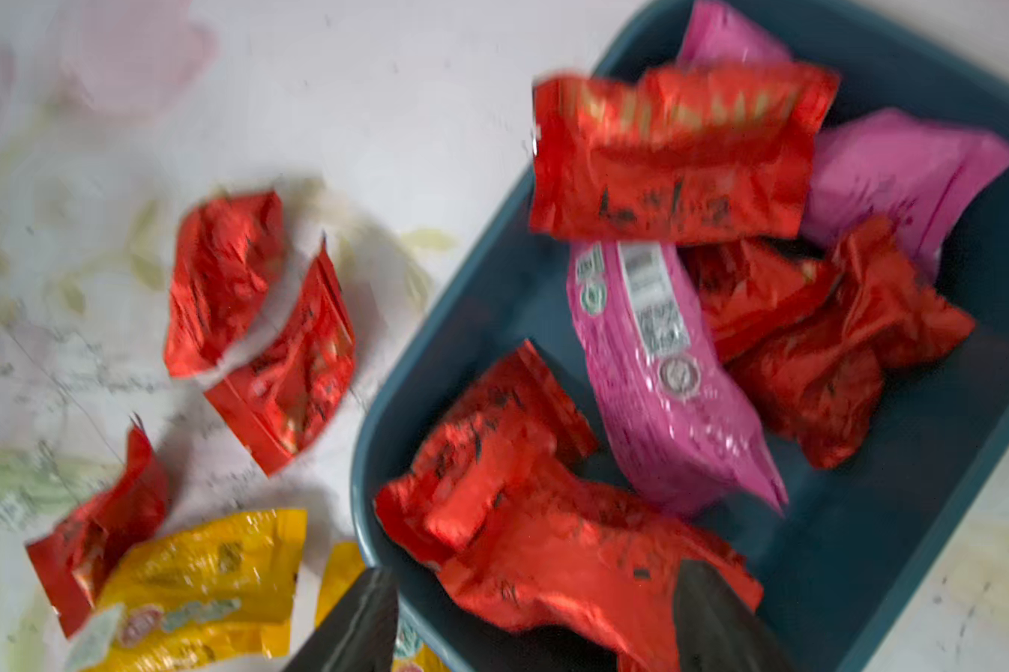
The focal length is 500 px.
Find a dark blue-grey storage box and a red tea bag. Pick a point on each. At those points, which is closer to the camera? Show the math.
Dark blue-grey storage box: at (839, 562), depth ≈ 17.2 cm
Red tea bag: at (75, 555), depth ≈ 23.0 cm
Comparison: 17.2 < 23.0
Answer: dark blue-grey storage box
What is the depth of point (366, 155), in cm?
26.8
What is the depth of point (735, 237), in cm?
17.6
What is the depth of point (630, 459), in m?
0.194
